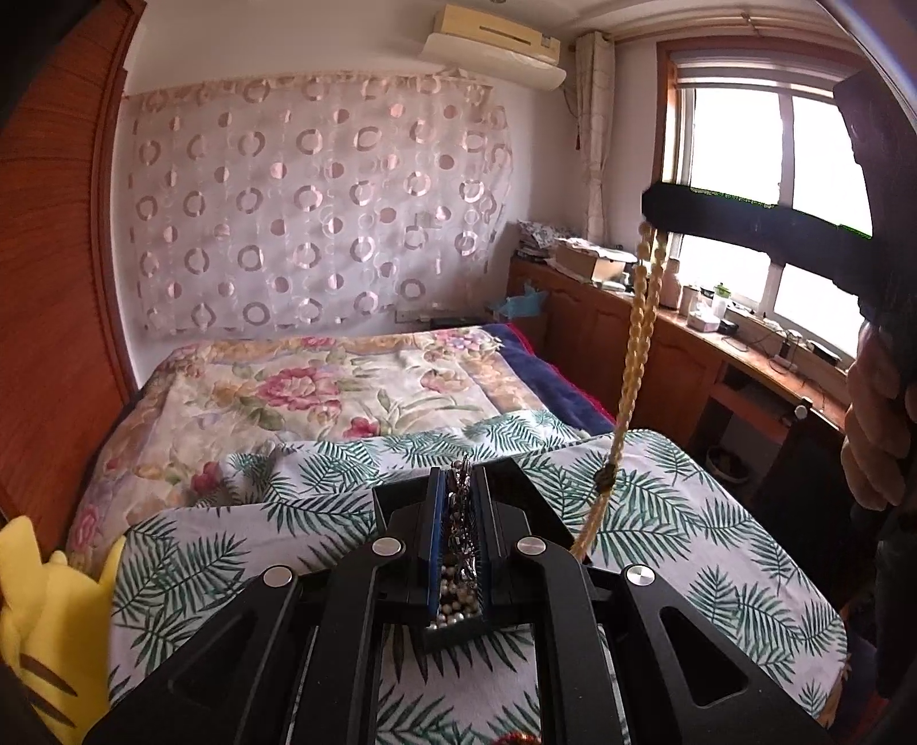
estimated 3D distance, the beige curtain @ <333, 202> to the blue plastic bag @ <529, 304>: 121.6 centimeters
